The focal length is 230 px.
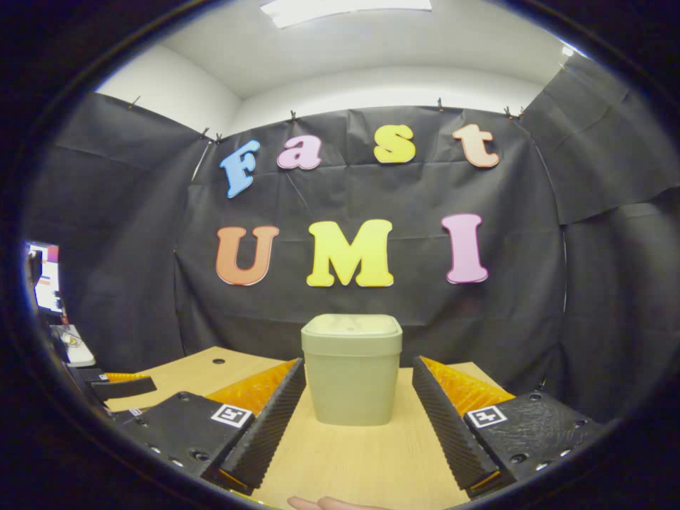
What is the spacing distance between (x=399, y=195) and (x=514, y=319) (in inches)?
29.61

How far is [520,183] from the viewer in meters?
0.679

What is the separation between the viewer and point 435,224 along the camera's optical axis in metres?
0.821

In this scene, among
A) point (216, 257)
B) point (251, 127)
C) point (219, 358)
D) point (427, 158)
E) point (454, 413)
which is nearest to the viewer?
point (454, 413)

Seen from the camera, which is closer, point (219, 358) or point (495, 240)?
point (495, 240)

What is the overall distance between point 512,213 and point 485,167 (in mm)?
255

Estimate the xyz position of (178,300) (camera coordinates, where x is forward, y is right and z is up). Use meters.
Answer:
(0.912, -0.831, -0.249)

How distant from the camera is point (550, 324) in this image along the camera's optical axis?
0.573m

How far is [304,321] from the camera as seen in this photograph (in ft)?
2.867

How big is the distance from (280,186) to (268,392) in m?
1.033

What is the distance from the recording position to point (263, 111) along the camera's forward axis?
128.1 centimetres

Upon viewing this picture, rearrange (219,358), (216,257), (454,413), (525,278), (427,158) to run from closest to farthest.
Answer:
(454,413) → (525,278) → (219,358) → (427,158) → (216,257)

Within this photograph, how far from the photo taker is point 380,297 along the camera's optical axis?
844 millimetres

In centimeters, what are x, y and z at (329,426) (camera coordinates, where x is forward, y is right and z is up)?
(38.8, -3.9, -45.7)

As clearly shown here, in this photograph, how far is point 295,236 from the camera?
0.954 m

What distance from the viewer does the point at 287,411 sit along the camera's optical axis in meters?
0.095

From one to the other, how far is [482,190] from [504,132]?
433 millimetres

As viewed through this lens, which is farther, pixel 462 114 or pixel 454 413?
pixel 462 114

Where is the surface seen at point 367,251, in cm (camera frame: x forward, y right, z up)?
(88.5, 10.9, 1.8)

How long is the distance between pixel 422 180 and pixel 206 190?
3.656 ft

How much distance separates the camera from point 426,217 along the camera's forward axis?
33.21 inches

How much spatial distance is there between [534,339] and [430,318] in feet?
1.607

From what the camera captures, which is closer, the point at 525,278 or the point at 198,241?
the point at 525,278
